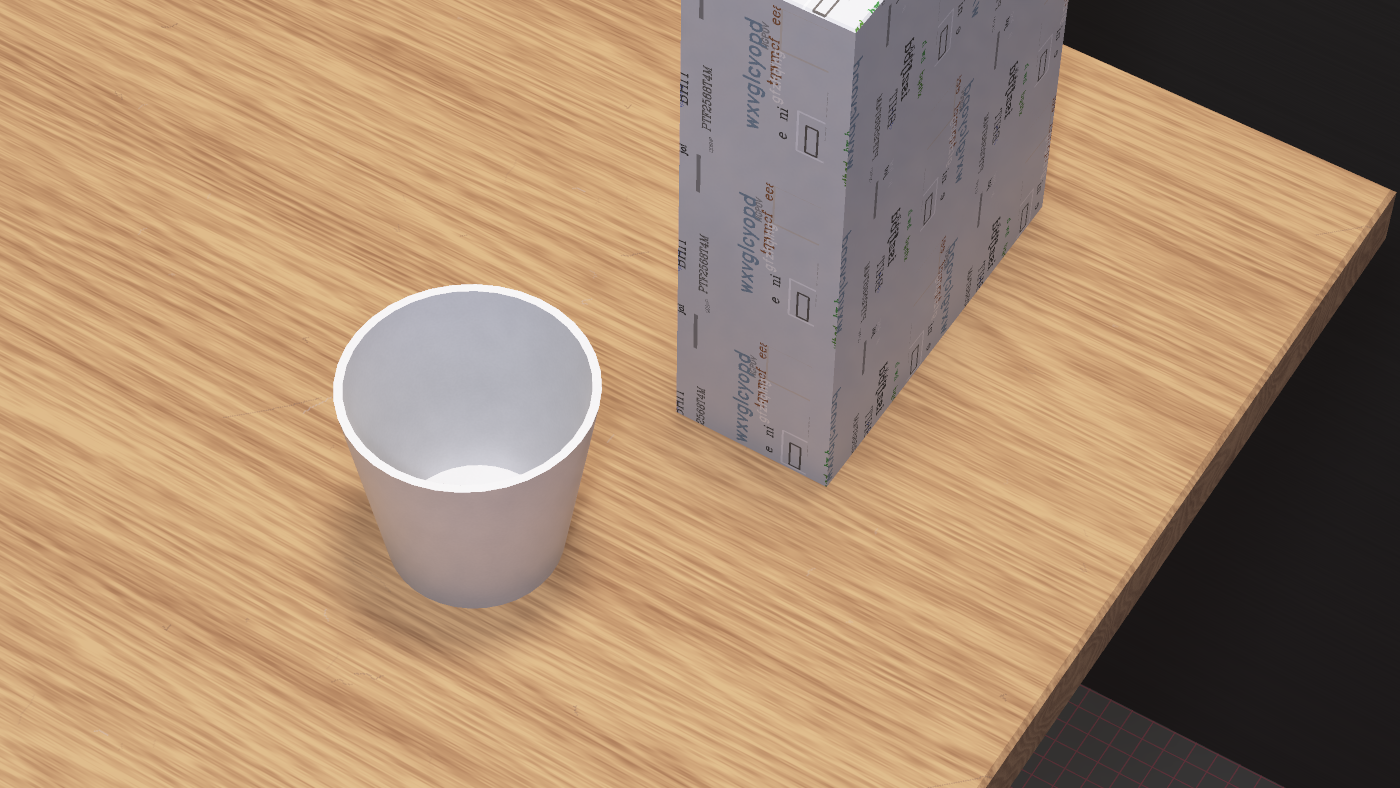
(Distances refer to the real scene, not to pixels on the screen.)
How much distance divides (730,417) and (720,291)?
6.4 centimetres

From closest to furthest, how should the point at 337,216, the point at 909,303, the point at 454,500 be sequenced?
the point at 454,500, the point at 909,303, the point at 337,216

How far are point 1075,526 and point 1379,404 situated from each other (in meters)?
0.73

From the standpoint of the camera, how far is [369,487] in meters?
1.21

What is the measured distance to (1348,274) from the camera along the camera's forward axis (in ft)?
4.49

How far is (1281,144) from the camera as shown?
139.2cm

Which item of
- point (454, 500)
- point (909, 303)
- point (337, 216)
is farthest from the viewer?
point (337, 216)

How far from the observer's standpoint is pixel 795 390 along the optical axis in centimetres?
125.7

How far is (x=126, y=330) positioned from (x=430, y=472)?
5.17 inches

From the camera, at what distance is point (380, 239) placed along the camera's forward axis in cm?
135.6

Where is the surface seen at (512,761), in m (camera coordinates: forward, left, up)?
(1.214, 0.061, -0.120)

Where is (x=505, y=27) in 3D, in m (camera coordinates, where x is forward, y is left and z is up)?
(1.425, 0.075, 0.141)

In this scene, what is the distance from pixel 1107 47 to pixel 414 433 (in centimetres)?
73.0

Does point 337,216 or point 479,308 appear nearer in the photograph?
point 479,308

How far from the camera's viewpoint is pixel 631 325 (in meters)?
1.33

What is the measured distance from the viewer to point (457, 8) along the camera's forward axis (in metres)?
1.43

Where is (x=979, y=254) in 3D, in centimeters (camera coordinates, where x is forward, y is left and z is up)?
(132.5, -10.0, 5.0)

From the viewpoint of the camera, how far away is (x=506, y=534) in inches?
47.66

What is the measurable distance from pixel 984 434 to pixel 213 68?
334 mm

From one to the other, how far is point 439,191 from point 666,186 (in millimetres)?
84

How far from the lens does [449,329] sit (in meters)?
1.24

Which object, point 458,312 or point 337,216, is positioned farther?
point 337,216
